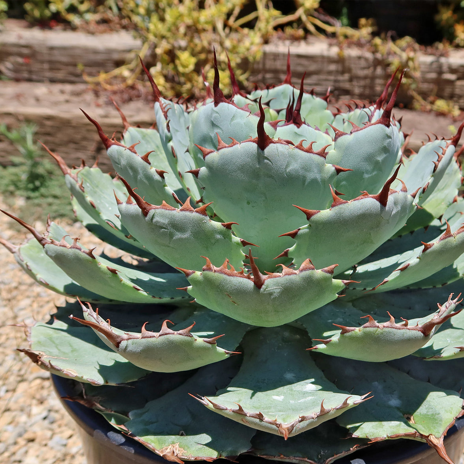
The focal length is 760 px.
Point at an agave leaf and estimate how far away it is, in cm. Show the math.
Pixel: (280, 387)
Endpoints: (202, 397), (362, 400)
Apparent span = sqrt((362 - 202)^2 + (400 - 397)^2) = 160 px
Actual span ≈ 9.9 cm
Distance from the camera = focal length * actual span / apparent span = 760 * 9.9 / 160 = 47.0 cm
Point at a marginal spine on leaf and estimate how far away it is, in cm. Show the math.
Pixel: (391, 103)
Endpoints: (382, 124), (404, 69)
Apparent span = sqrt((404 - 382)^2 + (124 - 69)^2) = 59 px
Actual span ≈ 3.7 cm
Distance from the camera = focal length * actual span / apparent span = 760 * 3.7 / 59 = 47.7 cm
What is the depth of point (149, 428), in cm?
47.8
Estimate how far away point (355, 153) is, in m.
0.490
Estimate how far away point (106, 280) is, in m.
0.495
